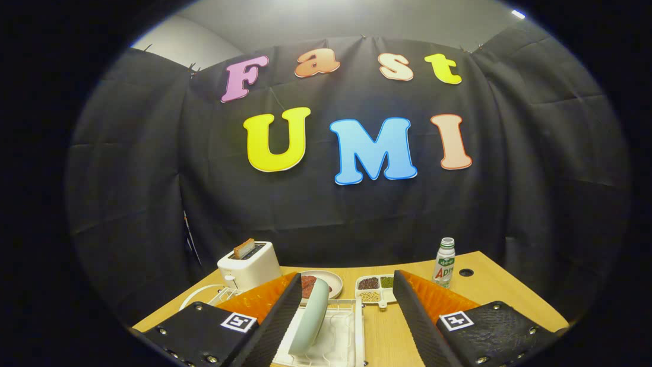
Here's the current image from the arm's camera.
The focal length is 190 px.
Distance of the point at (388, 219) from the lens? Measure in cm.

78.2 cm

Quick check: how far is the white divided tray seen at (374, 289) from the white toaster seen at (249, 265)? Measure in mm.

373 mm

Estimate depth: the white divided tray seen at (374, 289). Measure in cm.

48.3 cm

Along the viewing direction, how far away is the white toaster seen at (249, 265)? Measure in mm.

463 mm

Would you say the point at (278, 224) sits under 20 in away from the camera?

Nope

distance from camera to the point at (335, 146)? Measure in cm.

80.8 cm

